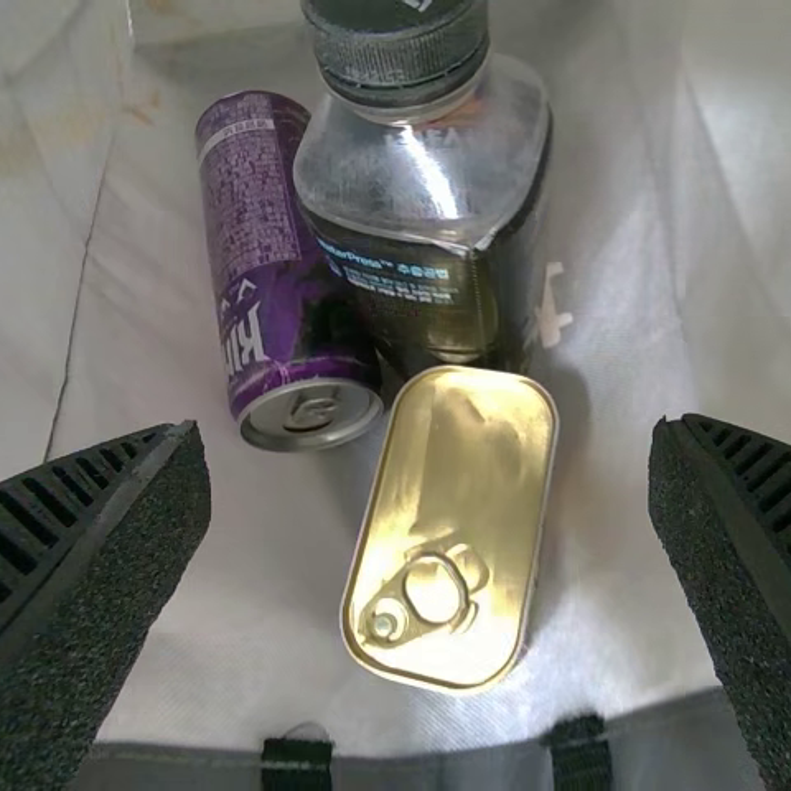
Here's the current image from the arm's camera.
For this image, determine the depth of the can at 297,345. 8.6 inches
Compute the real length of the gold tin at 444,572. 3.8 inches
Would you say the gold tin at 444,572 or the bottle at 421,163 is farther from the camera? the gold tin
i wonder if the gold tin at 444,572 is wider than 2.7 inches no
